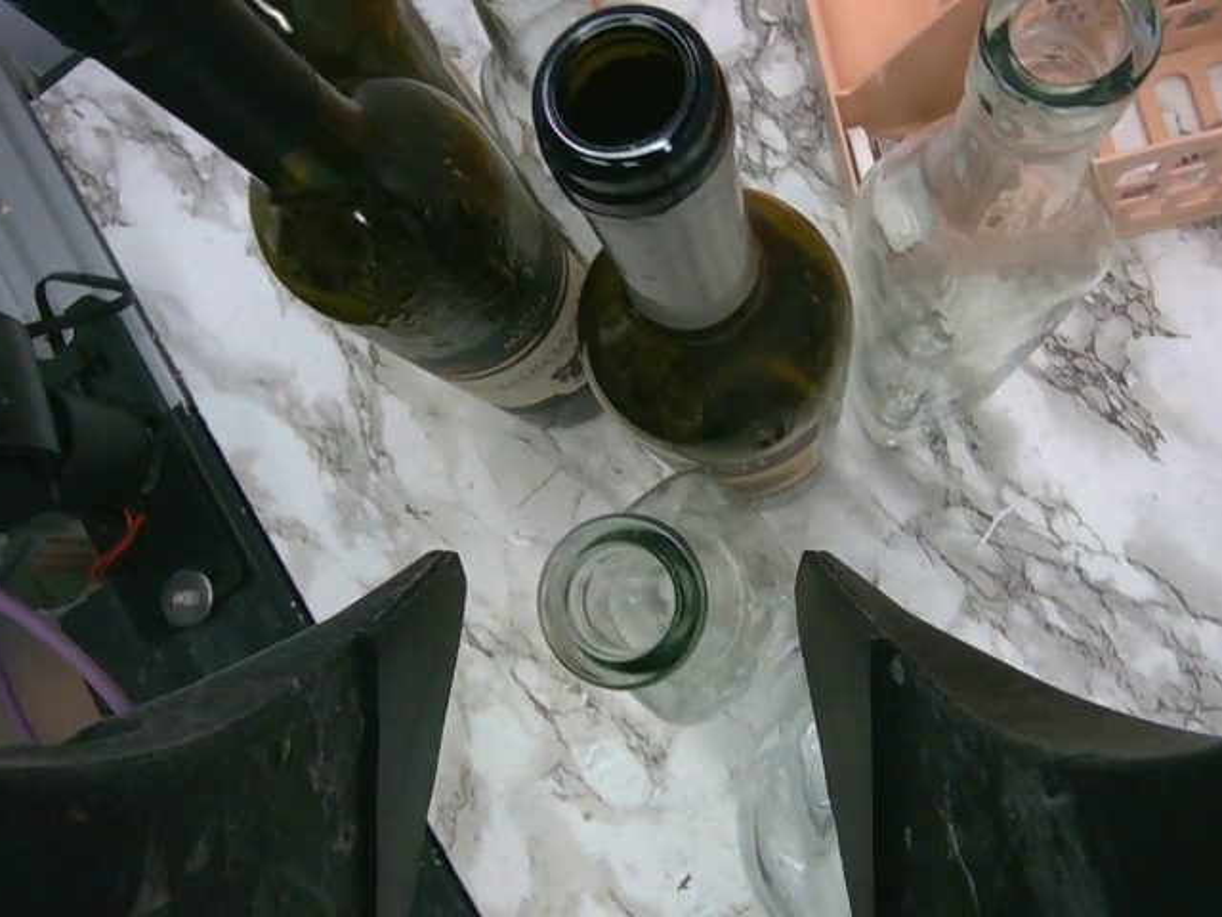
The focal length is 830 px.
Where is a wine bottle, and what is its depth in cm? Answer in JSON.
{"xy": [411, 243], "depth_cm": 22.1}
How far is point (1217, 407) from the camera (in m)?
0.364
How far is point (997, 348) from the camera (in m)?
0.244
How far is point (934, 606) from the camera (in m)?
0.374
